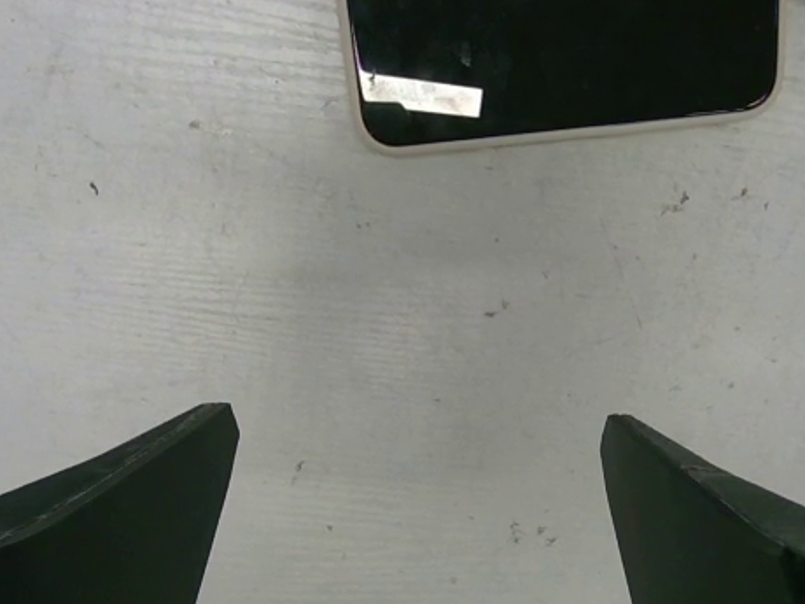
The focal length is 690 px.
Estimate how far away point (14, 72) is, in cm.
22.0
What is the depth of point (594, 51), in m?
0.23
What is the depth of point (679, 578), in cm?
10.3
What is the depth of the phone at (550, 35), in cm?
23.3
